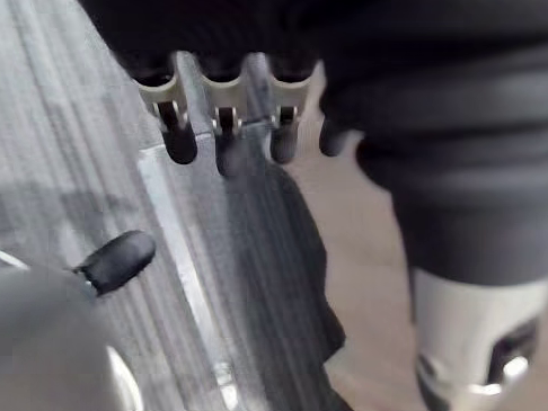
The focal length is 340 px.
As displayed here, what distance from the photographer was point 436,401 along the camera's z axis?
0.255ft

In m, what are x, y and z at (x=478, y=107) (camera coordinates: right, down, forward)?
(0.030, -0.014, 0.053)

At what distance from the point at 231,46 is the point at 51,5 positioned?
2.106 feet

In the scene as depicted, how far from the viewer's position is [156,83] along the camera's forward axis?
0.121 meters

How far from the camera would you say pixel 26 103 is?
50.7 cm

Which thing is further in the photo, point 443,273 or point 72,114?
point 72,114

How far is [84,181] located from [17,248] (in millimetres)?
133

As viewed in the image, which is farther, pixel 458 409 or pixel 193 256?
pixel 193 256

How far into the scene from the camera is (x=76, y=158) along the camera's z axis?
524 millimetres

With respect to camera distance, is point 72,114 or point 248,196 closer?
point 72,114

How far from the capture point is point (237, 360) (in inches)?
23.42

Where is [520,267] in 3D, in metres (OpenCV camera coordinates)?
(0.044, 0.011, 0.063)

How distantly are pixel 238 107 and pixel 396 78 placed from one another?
0.337 feet

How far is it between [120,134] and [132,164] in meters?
0.053

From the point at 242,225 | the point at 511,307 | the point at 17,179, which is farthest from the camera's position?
the point at 242,225

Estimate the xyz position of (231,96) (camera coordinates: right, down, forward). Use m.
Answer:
(-0.018, -0.045, 0.143)

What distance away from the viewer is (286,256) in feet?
2.126

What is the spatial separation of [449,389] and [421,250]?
3.1cm

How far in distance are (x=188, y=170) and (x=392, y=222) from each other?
36.8 cm

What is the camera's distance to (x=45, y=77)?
52.2 cm

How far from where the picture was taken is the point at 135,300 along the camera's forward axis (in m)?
0.536

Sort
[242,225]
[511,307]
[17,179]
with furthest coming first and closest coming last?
[242,225], [17,179], [511,307]

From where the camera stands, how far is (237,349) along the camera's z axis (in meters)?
0.597
